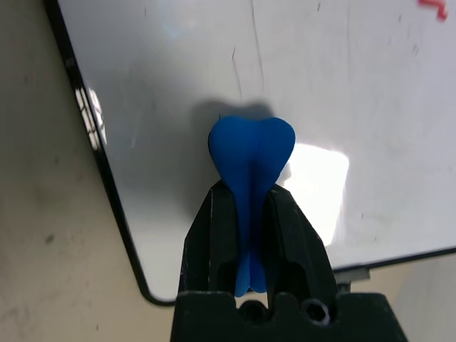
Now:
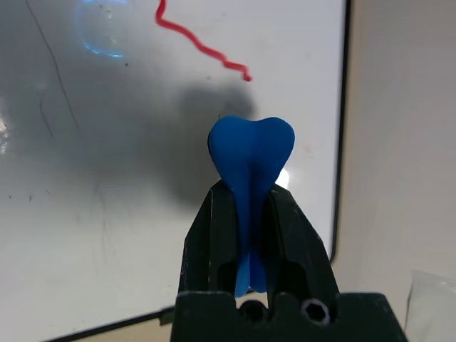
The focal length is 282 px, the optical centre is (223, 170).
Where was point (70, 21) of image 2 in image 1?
out of view
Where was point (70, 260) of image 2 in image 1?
hidden
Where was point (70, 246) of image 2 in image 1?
hidden
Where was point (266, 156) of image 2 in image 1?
moved
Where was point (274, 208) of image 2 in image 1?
on the gripper
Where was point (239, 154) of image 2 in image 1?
moved
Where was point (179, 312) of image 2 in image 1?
on the gripper
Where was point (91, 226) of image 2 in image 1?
hidden
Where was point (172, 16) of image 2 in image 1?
out of view
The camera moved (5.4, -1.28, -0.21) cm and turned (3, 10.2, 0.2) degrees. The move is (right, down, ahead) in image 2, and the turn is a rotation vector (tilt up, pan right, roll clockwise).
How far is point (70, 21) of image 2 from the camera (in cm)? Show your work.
In image 1: out of view, so can't triangulate
Depth by eye ~ 10.8 cm
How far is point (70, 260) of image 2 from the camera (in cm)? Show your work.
In image 1: hidden, so can't triangulate
Depth by eye ~ 13.5 cm
